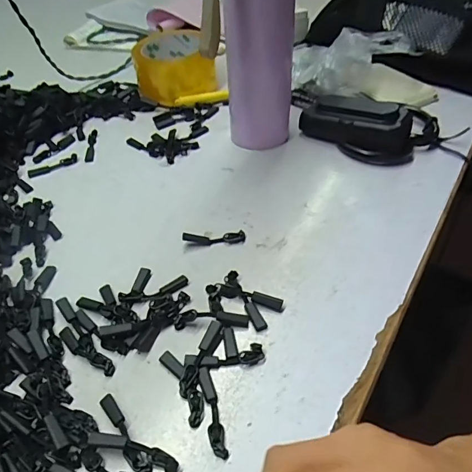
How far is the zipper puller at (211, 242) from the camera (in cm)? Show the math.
Edges: (182, 239), (245, 237)
Actual size ≈ 5.5 cm
Size in the image = √((245 − 182)² + (239 − 237)²) = 63 px
Focal length ≈ 410 px
Depth = focal length × actual size ÷ size in the image = 410 × 5.5 ÷ 63 = 35.8 cm
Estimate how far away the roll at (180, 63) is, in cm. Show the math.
Edges: (134, 67), (215, 67)
Actual size ≈ 10.6 cm
Size in the image = 215 − 134 = 81 px
Depth = focal length × actual size ÷ size in the image = 410 × 10.6 ÷ 81 = 53.7 cm
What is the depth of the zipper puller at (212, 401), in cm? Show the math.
Edges: (204, 366), (221, 458)
Actual size ≈ 6.0 cm
Size in the image = √((221 − 204)² + (458 − 366)²) = 94 px
Depth = focal length × actual size ÷ size in the image = 410 × 6.0 ÷ 94 = 26.2 cm
